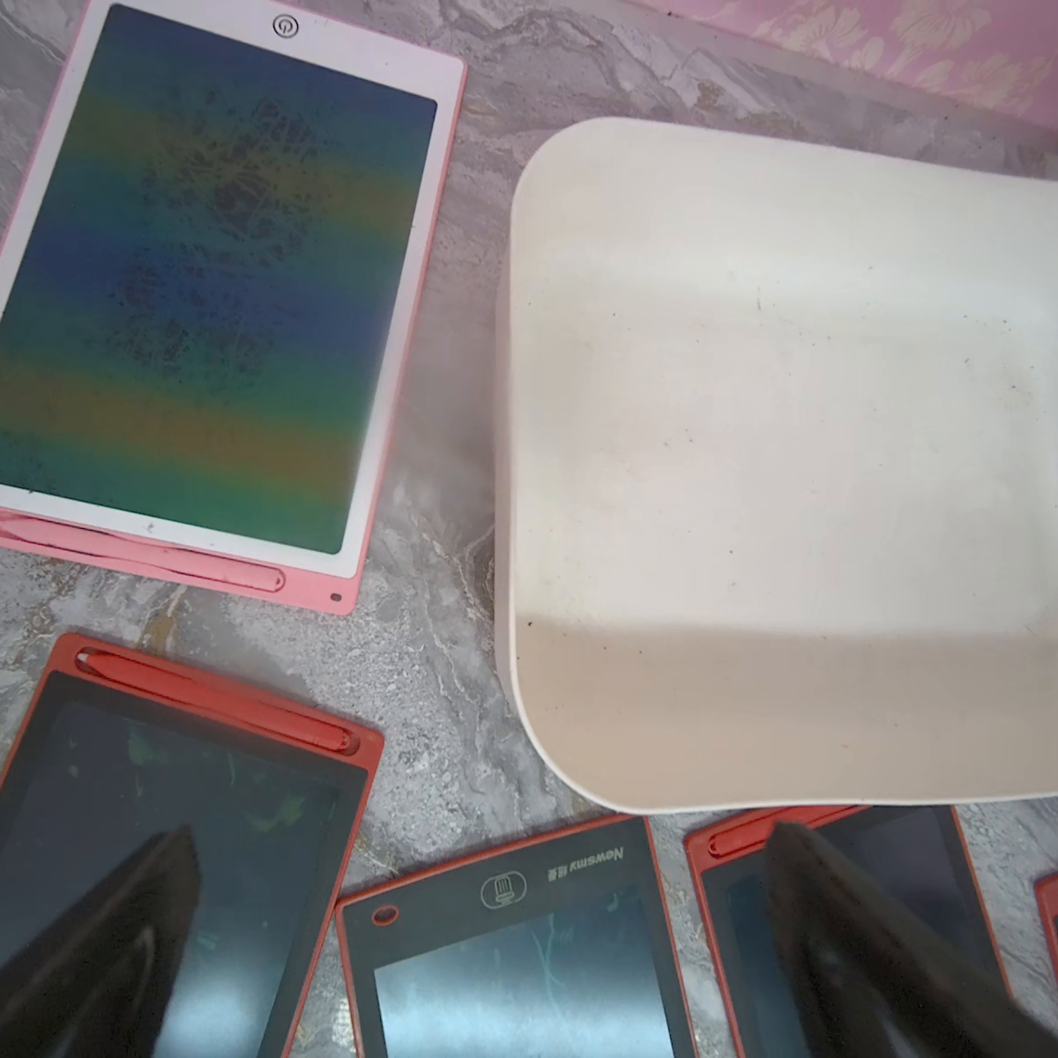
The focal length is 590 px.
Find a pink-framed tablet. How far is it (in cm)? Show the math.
Location: (191, 284)
Endpoints: (1, 246), (409, 330)
Span in pixels = sqrt((409 - 1)^2 + (330 - 246)^2) = 417 px
Actual span ≈ 18.9 cm
Depth = focal length * actual span / span in pixels = 590 * 18.9 / 417 = 26.7 cm
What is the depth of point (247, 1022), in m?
0.24
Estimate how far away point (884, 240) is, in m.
0.31
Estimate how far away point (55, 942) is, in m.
0.07
